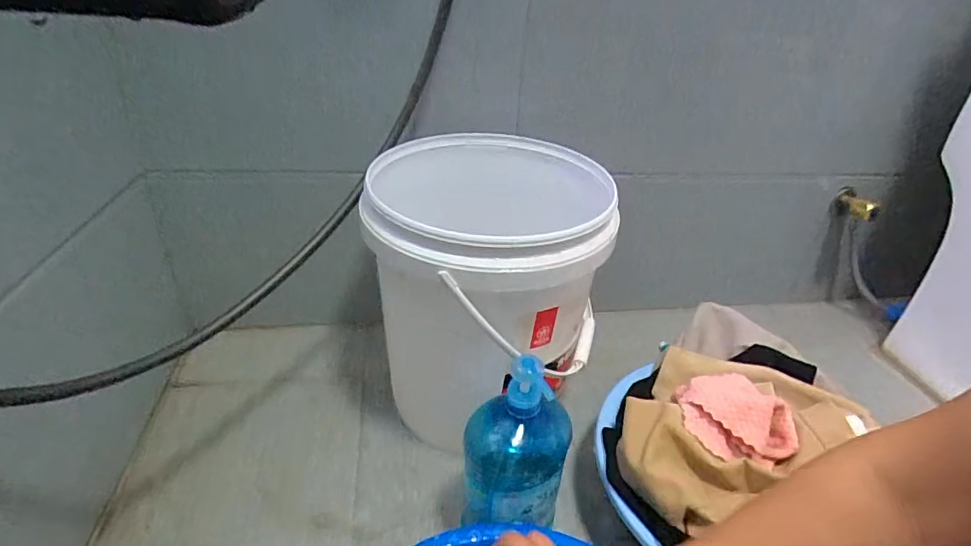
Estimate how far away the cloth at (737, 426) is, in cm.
59.7
